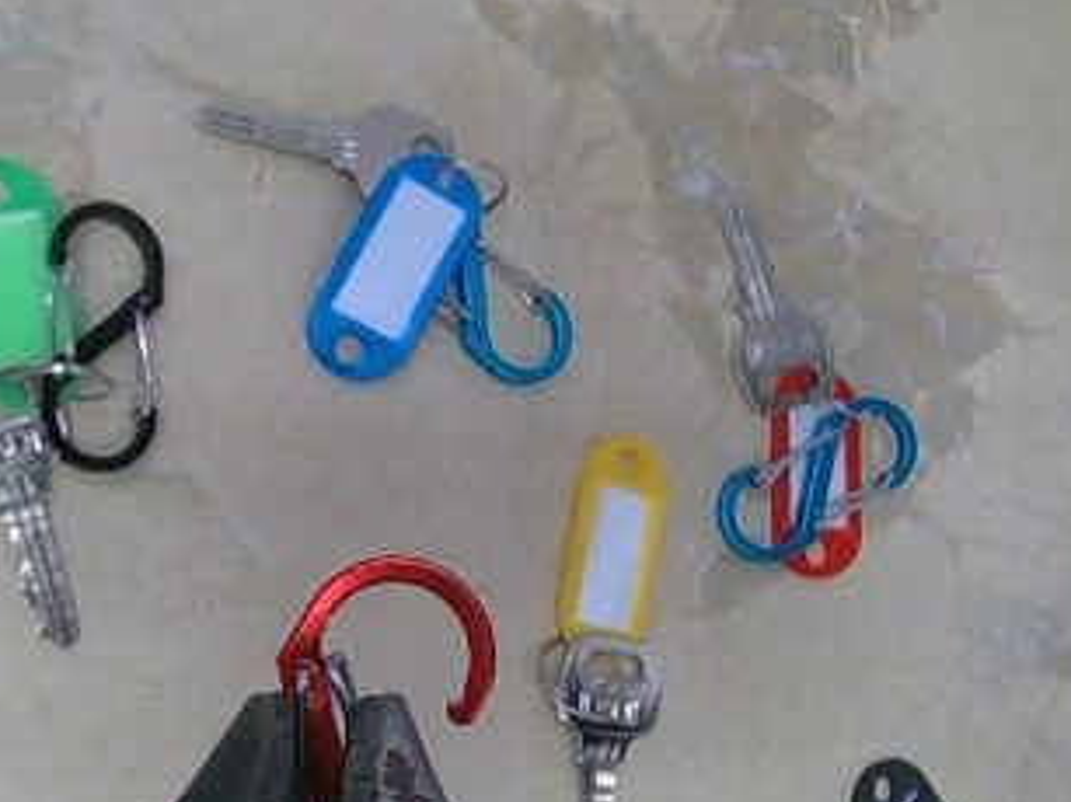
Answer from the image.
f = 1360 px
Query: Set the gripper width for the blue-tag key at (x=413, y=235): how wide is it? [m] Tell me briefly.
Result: 0.021 m wide.
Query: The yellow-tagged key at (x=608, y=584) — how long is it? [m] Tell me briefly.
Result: It's 0.042 m long.
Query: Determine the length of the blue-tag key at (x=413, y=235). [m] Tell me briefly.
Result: I'd say 0.049 m.
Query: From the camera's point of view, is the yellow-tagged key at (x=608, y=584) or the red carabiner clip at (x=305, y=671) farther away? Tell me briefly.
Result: Probably the yellow-tagged key.
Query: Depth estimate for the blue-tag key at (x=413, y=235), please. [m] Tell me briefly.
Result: Depth: 0.272 m.
